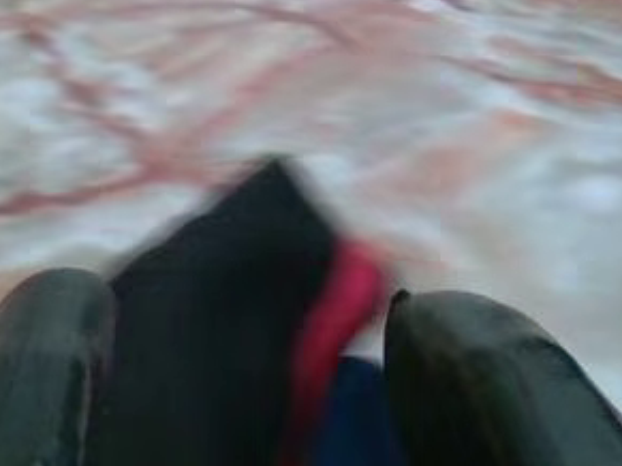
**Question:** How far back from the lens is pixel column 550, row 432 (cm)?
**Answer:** 7.1 centimeters

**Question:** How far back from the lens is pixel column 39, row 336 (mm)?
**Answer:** 75 millimeters

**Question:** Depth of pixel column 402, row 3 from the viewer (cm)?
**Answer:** 50.8 centimeters

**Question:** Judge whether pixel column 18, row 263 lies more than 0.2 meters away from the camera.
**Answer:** Yes

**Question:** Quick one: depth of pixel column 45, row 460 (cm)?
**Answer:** 6.1 centimeters

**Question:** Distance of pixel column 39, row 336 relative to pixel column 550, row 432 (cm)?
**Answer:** 4.3 centimeters

